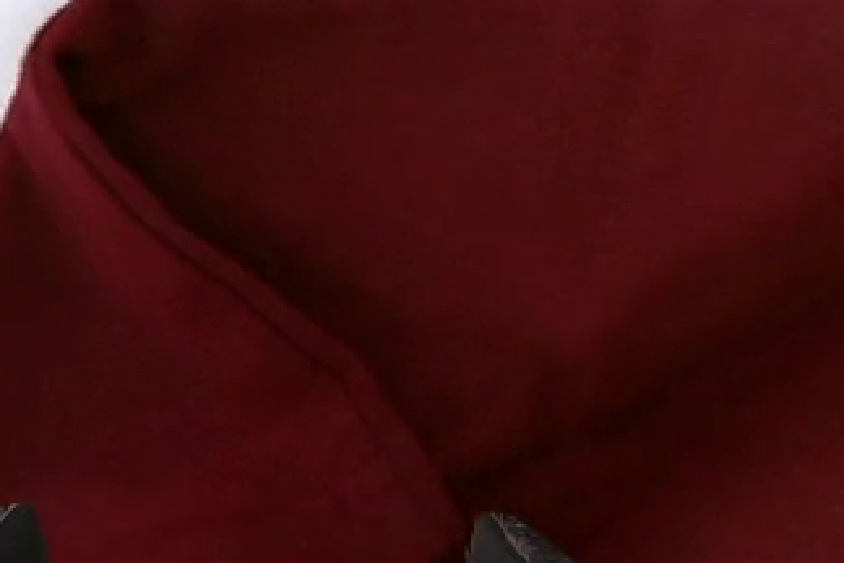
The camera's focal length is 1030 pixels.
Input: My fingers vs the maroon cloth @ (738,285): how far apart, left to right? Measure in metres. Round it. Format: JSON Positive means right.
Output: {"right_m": 0.07}
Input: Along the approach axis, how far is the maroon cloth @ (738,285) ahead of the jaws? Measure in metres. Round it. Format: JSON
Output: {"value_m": 0.03}
